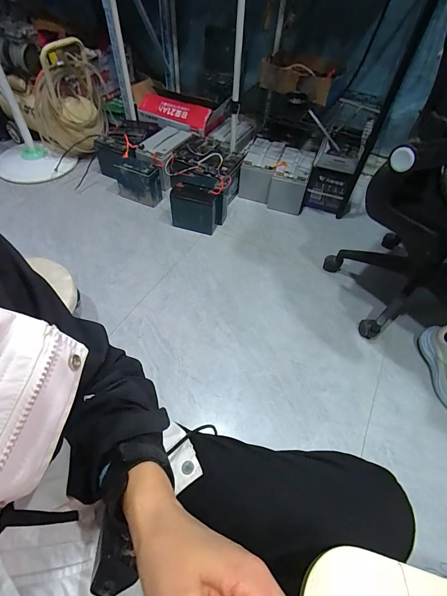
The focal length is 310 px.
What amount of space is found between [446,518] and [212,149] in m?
1.474

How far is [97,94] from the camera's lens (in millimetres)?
1548

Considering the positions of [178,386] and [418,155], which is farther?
[178,386]

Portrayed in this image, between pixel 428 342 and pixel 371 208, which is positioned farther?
pixel 428 342

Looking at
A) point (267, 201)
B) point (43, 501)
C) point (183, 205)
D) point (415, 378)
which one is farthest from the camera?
point (267, 201)

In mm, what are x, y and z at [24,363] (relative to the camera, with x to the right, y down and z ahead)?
(-119, 39, 182)

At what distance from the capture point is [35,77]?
137.7 cm

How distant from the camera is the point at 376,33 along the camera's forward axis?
50.21 inches

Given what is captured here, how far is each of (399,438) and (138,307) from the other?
85.3cm

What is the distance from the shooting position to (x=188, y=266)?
1133mm

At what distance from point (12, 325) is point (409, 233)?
949 mm

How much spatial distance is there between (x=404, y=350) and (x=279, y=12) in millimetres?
1314

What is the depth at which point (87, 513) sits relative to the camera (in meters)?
0.322

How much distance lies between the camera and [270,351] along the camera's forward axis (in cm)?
96.1

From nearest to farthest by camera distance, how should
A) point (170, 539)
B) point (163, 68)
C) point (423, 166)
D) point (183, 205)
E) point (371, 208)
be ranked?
point (170, 539) → point (423, 166) → point (371, 208) → point (183, 205) → point (163, 68)

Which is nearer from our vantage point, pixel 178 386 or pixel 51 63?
pixel 178 386

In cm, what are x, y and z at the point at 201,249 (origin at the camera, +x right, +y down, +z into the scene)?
(-8.7, -19.0, 119.8)

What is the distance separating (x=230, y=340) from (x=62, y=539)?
2.377 feet

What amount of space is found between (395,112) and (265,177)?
28.01 inches

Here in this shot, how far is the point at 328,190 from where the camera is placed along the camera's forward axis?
134.8 cm

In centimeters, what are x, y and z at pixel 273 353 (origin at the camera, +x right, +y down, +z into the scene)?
(15.7, 17.5, 95.7)

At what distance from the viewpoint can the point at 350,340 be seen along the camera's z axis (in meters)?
1.014

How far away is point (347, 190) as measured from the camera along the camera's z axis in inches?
51.58
